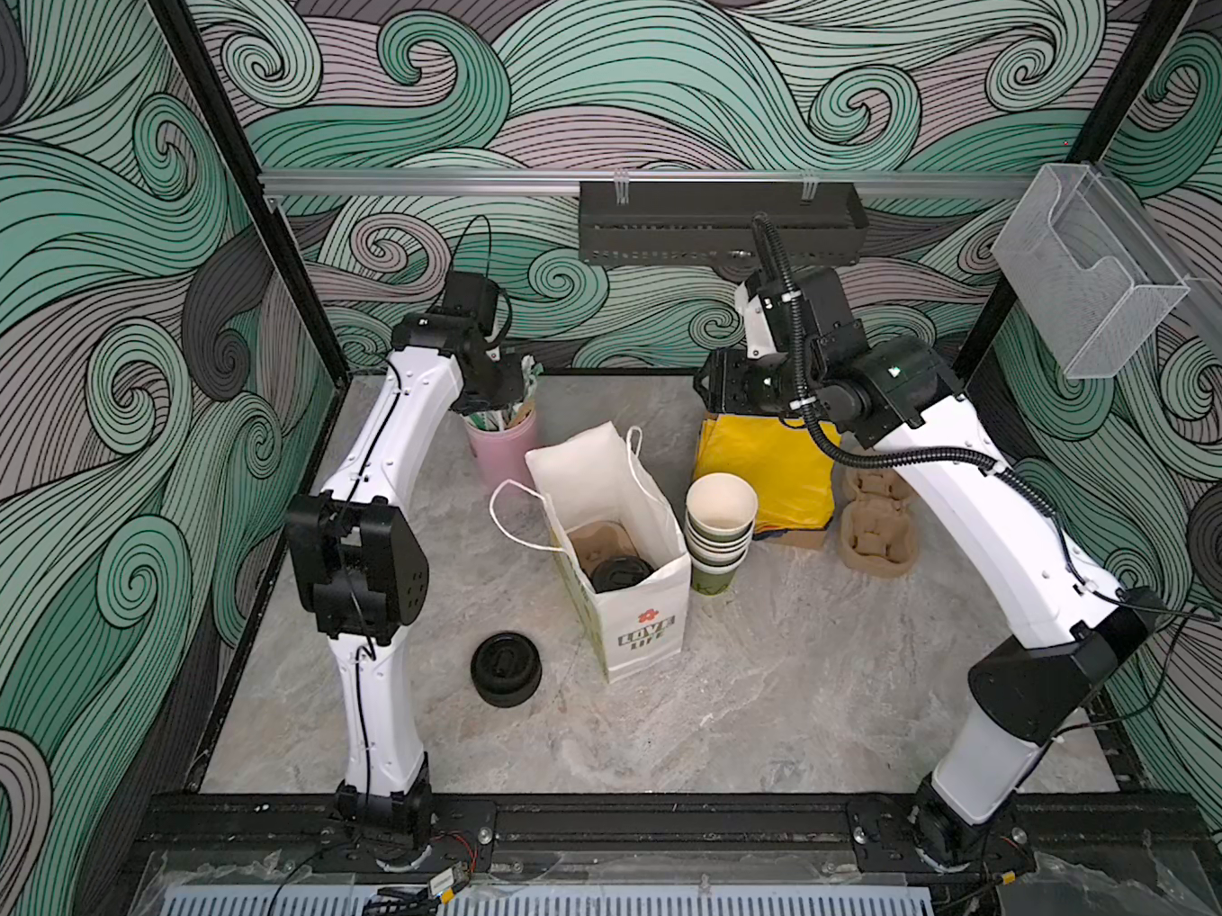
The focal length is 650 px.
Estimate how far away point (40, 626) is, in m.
0.636
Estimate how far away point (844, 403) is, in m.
0.495
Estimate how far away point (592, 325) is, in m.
1.191
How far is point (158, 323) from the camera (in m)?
0.795
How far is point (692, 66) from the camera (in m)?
0.857
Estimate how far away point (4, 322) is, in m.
0.597
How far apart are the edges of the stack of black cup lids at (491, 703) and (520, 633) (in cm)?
9.1
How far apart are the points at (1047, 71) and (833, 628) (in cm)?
79.8
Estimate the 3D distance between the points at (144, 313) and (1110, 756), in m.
1.305
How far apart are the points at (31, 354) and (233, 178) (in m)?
0.429
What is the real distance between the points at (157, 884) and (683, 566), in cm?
67.8
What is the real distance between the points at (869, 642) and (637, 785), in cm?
36.7
